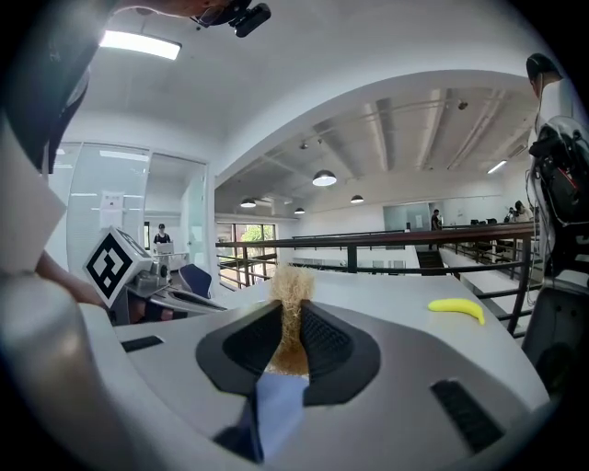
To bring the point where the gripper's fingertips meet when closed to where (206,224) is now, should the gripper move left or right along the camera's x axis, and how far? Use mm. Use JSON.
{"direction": "left", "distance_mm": 1491}

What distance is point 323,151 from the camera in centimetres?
405.1

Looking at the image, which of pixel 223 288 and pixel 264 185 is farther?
pixel 264 185

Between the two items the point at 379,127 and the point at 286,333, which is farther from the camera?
the point at 379,127

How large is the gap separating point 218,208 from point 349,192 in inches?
234.78

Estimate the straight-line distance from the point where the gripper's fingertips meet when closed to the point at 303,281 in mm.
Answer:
21

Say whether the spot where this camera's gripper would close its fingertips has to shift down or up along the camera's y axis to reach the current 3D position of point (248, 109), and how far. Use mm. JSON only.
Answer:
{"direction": "up", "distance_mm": 2121}

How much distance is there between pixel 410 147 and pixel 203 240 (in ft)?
21.56

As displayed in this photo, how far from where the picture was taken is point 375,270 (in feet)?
2.80

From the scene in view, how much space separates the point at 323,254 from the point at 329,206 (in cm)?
251.8

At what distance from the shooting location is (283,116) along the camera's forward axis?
4.334 ft

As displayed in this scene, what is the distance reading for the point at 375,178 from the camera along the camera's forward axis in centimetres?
567.1

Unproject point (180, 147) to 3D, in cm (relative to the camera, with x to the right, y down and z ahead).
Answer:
(-190.8, -145.8, 174.6)

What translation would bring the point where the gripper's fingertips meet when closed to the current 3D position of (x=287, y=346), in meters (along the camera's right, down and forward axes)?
(0.002, 0.044, -0.006)

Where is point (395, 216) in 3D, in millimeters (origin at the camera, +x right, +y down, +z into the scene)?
(4651, -785, 5546)

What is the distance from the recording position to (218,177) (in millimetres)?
2356

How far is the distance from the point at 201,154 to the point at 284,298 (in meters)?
2.94

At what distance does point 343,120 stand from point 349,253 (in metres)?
3.55

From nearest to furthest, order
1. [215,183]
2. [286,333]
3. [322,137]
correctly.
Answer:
[286,333]
[215,183]
[322,137]

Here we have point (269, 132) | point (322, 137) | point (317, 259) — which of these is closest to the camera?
point (269, 132)

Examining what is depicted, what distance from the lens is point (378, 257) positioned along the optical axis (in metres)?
5.57

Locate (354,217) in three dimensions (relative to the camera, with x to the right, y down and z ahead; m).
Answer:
(2.994, -0.796, 6.492)

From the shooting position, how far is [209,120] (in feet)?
6.75

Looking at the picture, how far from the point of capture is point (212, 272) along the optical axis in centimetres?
218.4

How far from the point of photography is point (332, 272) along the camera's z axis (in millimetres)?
906

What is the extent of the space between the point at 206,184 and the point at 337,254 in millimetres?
6222

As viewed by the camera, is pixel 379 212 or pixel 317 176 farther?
pixel 379 212
